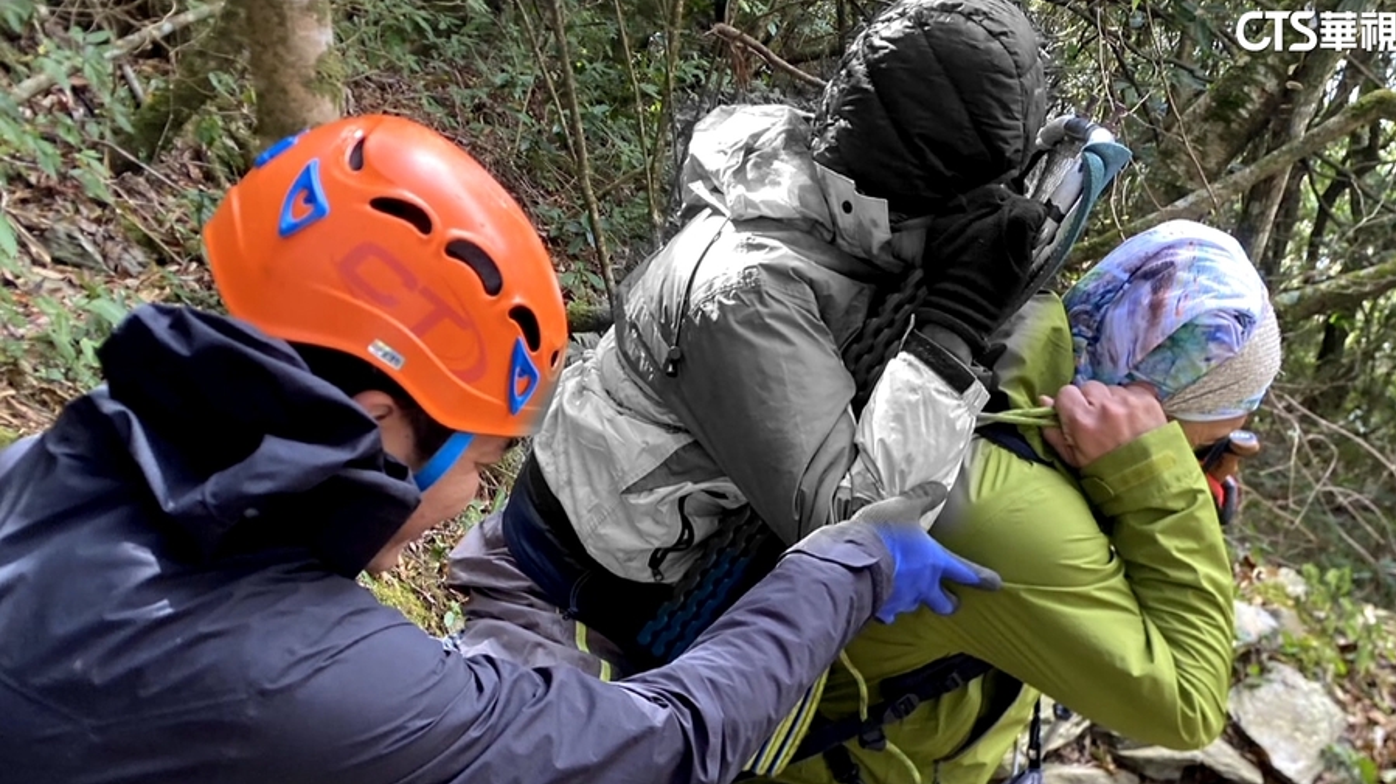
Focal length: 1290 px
How much more depth does the black glove @ <979, 261> have than the orange climbing helmet @ <396, 267>? (in m) Reply in plain English.
Answer: The depth gap between the orange climbing helmet @ <396, 267> and the farther black glove @ <979, 261> is 0.24 m.
Estimate the real-world distance between the orange climbing helmet @ <396, 267> and the green jacket sleeve @ <1100, 592>. (in m) Reply in plain English.
Answer: In the real scene, the orange climbing helmet @ <396, 267> and the green jacket sleeve @ <1100, 592> are separated by 0.71 m, point to point.
The patterned head scarf @ <1177, 322> is how far from the black glove @ <979, 261>? (in m) Reply in plain English.
Answer: The distance of the black glove @ <979, 261> from the patterned head scarf @ <1177, 322> is about 0.24 m.
